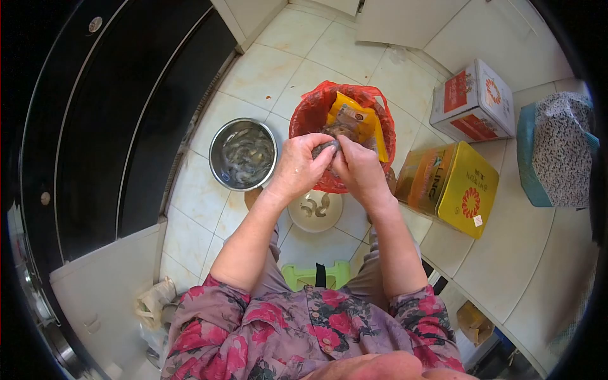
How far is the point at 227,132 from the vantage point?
0.741m

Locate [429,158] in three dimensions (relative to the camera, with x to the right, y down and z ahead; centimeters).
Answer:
(41.7, -13.2, 56.0)

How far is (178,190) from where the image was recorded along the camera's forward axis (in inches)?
32.04

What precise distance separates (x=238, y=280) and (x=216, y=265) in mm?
46

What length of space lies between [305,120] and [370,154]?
0.291 metres

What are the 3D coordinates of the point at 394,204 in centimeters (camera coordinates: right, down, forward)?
(14.1, 1.2, 29.0)

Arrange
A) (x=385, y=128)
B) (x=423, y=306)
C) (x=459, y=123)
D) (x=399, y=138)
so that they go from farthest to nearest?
(x=399, y=138) > (x=459, y=123) > (x=385, y=128) > (x=423, y=306)

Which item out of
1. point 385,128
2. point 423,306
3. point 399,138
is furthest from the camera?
point 399,138

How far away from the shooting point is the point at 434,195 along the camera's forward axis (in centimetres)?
46.5

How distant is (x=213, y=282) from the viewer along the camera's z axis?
0.918ft

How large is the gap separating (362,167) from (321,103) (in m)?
0.309

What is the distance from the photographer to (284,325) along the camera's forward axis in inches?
9.95

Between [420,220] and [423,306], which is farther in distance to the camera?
[420,220]

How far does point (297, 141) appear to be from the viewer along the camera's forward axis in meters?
0.265

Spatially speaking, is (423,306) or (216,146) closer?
(423,306)

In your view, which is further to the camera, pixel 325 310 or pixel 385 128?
pixel 385 128

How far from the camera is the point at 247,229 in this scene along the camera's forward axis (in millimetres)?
285

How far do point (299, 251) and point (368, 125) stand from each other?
56.3 cm

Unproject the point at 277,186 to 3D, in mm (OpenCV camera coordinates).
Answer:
(-41, -16, 272)

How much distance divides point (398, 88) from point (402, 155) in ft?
1.092

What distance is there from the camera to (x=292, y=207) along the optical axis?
795mm

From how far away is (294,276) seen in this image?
2.449ft

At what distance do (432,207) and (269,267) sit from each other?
1.495 ft
